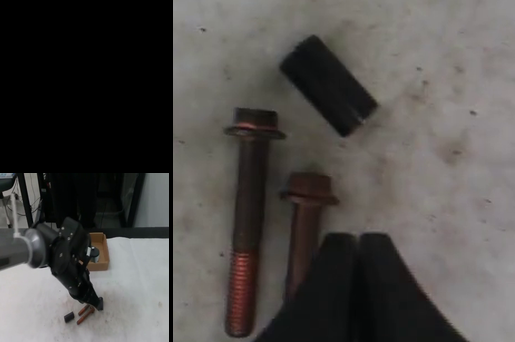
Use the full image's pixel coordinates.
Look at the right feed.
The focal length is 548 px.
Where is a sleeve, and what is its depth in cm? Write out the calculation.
Location: (329, 86)
Opposite edges: (293, 47), (362, 123)
Apparent size = sqrt((362 - 293)**2 + (123 - 47)**2) = 103 px
Real size ~ 3.5 cm
Distance from the camera = focal length * real size / apparent size = 548 * 3.5 / 103 = 18.6 cm
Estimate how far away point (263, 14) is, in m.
0.20
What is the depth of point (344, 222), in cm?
19.6
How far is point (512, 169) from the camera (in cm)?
21.0
